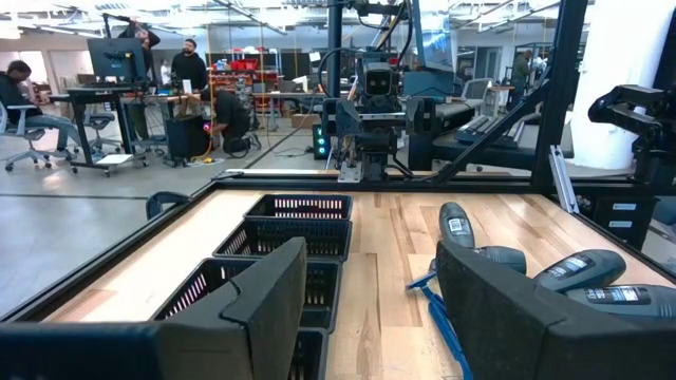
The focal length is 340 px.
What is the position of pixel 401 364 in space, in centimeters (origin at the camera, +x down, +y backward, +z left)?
(16.9, -33.5, -6.0)

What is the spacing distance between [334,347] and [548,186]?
2.084 feet

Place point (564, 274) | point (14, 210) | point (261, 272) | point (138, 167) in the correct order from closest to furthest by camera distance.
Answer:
point (261, 272), point (564, 274), point (14, 210), point (138, 167)

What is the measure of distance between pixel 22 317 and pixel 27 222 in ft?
9.444

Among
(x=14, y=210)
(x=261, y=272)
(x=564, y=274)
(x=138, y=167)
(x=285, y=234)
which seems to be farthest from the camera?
(x=138, y=167)

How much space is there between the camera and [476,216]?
64.1cm

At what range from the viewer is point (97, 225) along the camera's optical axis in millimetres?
2429

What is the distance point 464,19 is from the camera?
344.9cm

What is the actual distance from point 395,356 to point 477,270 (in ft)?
0.993

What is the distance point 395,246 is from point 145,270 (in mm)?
376

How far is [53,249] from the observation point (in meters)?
2.128

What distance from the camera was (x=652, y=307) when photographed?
318 millimetres

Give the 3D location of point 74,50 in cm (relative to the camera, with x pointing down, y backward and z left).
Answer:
(-166.2, -392.2, 309.1)

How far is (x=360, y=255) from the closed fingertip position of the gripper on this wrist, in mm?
419

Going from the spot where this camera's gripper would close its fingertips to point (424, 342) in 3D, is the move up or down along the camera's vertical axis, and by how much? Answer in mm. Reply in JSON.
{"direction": "down", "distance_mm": 140}

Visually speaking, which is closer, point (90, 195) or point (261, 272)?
point (261, 272)

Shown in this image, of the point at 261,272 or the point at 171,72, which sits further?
the point at 171,72

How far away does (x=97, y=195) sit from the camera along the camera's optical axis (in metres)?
2.932

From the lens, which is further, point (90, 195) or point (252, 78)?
point (252, 78)

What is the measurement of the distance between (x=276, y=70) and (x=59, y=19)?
8.038 ft

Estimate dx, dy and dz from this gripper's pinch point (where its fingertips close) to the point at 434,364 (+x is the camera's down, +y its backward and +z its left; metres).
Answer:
(0.150, -0.225, -0.082)

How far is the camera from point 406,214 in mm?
653

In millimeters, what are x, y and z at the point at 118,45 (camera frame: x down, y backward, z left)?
(-1334, -3061, 2010)

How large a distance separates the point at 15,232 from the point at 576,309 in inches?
127.17

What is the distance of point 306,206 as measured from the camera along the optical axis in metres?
0.608

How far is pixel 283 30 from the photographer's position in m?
4.071

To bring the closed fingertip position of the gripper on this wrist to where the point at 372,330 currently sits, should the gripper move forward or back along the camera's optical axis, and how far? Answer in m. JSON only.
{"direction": "forward", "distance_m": 0.269}
